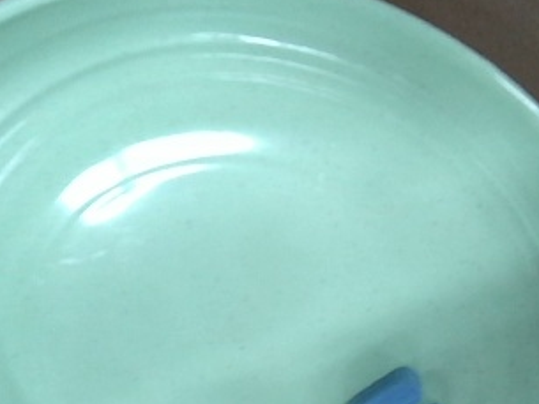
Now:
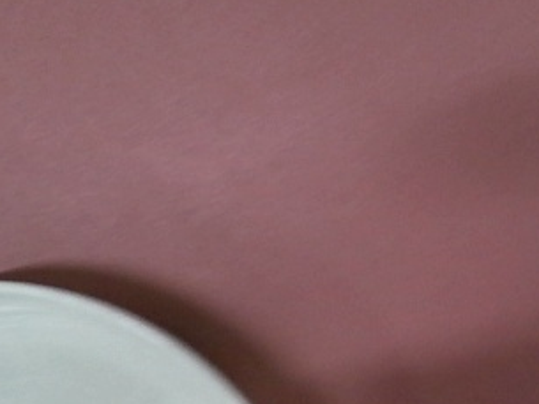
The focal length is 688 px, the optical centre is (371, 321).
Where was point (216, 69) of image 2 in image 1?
out of view
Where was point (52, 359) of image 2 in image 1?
[211, 130]
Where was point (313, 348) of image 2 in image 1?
out of view
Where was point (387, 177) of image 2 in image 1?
out of view
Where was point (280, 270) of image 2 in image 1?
out of view
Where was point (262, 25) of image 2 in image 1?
out of view
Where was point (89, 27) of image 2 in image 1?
out of view
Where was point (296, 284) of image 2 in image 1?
out of view
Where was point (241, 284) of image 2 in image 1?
out of view
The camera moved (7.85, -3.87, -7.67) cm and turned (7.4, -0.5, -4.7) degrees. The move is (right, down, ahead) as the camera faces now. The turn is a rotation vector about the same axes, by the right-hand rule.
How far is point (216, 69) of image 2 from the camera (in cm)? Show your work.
Match in image 1: out of view, so can't triangulate
Depth ≈ 21.0 cm
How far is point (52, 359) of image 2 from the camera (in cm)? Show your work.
Match in image 1: (211, 130)
Lens distortion: small
Without the rotation = (211, 130) rotated by (-7.4, 0.5, 4.7) degrees = (234, 211)
Shift in x = 234 − 52 = 182 px
Pixels from centre = 234 − 371 = -137 px
Depth = (focal length × move right − pixels from centre × move ahead) ÷ shift = (688 × 7.85 − (-137) × (-7.67)) ÷ 182 = (5400.8 − 1050.79) ÷ 182 = 4350.01 ÷ 182 = 23.9 cm
